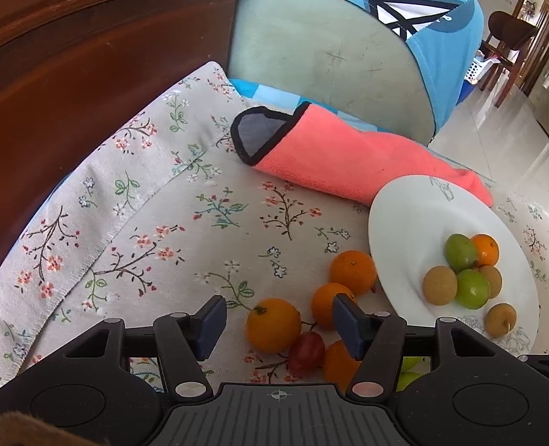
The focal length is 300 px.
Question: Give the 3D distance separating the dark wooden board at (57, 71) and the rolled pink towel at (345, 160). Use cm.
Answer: 24.2 cm.

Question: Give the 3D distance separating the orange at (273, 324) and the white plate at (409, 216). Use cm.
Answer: 16.7 cm.

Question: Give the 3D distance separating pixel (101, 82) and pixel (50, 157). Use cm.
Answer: 6.8 cm.

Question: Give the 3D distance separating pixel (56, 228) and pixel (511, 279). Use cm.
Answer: 39.5 cm.

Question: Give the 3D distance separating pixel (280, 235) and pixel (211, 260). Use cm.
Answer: 5.5 cm.

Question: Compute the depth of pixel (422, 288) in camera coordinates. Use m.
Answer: 0.209 m.

